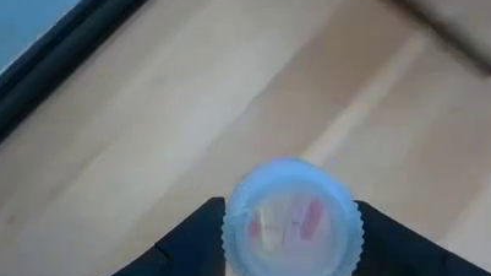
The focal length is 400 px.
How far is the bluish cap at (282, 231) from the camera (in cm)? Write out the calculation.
True size ≈ 3.1 cm
Opposite edges: (223, 231), (363, 231)
Size in pixels = 363 - 223 = 140 px
Depth = focal length × true size / size in pixels = 400 × 3.1 / 140 = 8.9 cm
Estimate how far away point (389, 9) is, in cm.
25.9
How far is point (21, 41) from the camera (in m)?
0.262
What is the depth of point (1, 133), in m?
0.248
